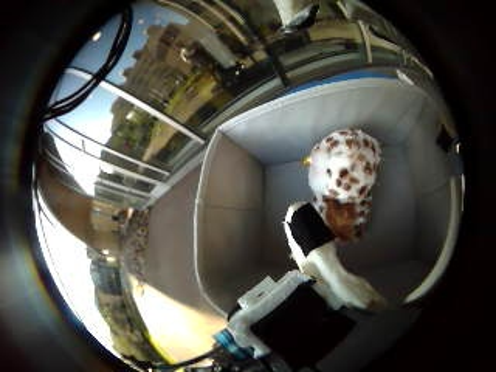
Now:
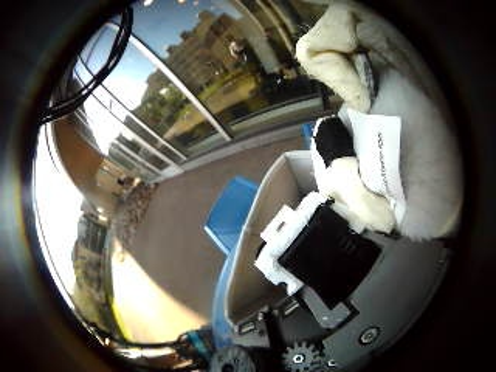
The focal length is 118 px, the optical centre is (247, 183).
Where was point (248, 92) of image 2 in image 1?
[211, 91]
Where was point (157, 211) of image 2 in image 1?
[158, 233]
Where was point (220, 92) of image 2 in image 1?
[185, 99]
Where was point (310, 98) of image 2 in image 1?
[270, 79]
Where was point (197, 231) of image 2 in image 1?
hidden
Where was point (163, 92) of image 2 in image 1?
[130, 116]
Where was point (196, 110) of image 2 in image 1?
[165, 125]
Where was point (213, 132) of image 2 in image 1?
[187, 140]
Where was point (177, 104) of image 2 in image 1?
[147, 124]
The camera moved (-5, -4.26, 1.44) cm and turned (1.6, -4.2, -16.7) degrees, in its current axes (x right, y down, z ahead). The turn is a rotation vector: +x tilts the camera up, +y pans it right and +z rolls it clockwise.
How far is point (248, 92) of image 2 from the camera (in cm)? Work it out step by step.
In image 1: (211, 91)
Lens distortion: too large to triangulate
Depth by eye ≈ 111.7 cm
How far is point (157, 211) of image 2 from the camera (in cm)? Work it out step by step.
In image 1: (158, 233)
Lens distortion: too large to triangulate
Depth by eye ≈ 240.2 cm
